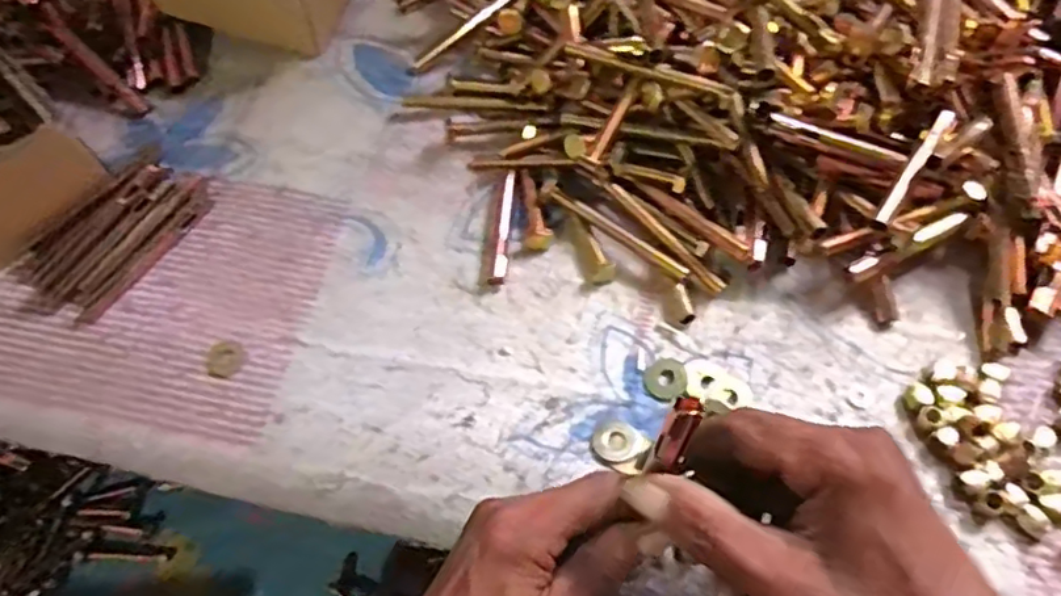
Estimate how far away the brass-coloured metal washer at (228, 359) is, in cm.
43.4
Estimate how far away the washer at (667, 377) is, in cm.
41.9
